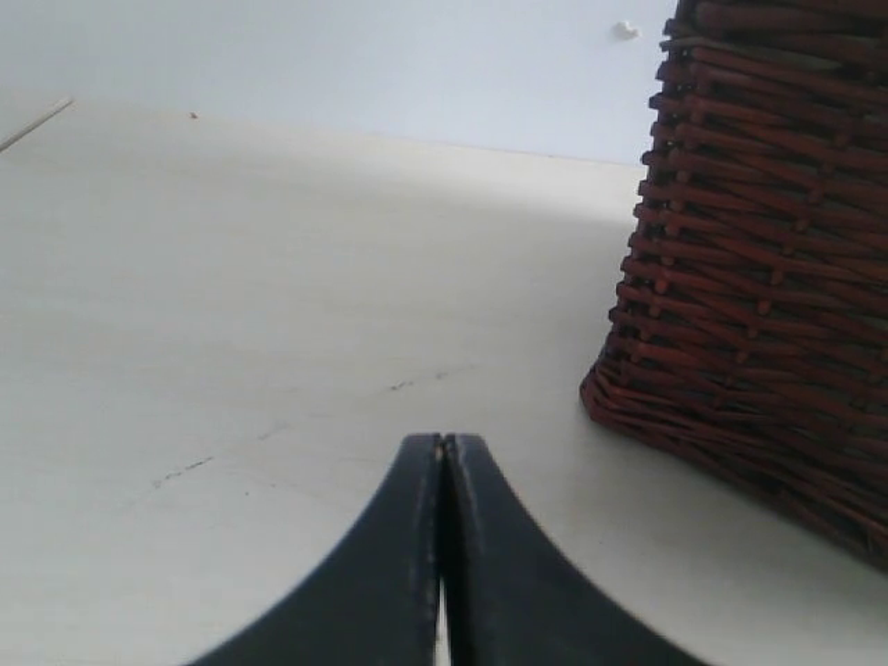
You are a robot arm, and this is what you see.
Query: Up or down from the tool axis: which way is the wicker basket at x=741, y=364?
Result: down
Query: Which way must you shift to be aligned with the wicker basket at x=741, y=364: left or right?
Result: right
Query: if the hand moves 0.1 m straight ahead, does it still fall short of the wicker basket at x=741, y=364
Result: yep
